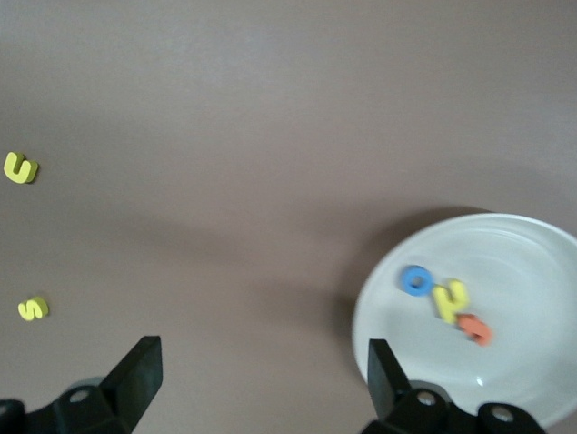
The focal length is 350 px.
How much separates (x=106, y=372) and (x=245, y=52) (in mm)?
339

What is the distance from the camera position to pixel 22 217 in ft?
1.092

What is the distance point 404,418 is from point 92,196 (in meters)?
0.316

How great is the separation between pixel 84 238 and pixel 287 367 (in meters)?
0.226

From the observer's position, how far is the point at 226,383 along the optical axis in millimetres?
345

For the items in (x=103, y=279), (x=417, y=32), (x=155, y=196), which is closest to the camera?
(x=417, y=32)

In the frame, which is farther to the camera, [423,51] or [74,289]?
[74,289]

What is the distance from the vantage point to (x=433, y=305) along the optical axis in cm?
29.4

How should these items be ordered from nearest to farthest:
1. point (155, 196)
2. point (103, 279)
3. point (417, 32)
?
point (417, 32) → point (155, 196) → point (103, 279)

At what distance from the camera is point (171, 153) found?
11.86 inches

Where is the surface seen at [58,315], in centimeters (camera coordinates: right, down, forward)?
(-23.1, 9.9, 35.2)

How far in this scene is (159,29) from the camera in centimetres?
28.1

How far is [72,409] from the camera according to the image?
9.9 cm

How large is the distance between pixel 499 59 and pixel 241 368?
1.116 ft

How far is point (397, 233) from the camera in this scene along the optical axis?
11.47 inches

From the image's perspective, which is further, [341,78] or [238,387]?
[238,387]

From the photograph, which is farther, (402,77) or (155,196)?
(155,196)

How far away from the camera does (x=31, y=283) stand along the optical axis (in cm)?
34.8

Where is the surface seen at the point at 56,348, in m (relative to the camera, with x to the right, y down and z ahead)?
(-0.239, 0.135, 0.361)

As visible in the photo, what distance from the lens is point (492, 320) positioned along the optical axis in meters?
0.292

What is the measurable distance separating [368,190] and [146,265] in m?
0.212

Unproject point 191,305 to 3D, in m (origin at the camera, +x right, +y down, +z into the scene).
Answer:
(-0.091, 0.083, 0.330)

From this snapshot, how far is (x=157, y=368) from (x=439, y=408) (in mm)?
109
